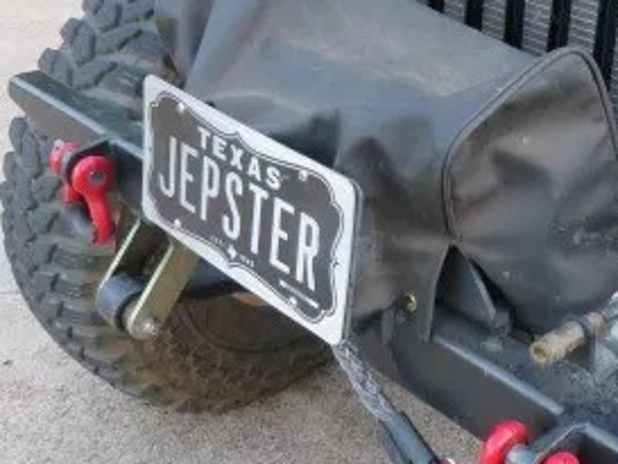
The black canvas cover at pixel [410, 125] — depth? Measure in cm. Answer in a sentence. The estimated depth of the black canvas cover at pixel [410, 125] from the camera is 167.3cm.
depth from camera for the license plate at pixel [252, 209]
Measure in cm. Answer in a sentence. The camera sees the license plate at pixel [252, 209] at a depth of 177.3cm.
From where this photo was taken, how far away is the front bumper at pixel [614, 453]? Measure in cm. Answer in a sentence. The distance between the lens and the front bumper at pixel [614, 453] is 161.1cm.
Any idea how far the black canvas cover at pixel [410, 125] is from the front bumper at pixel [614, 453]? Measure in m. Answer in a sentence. As the crow flies, the black canvas cover at pixel [410, 125] to the front bumper at pixel [614, 453] is 0.353m.
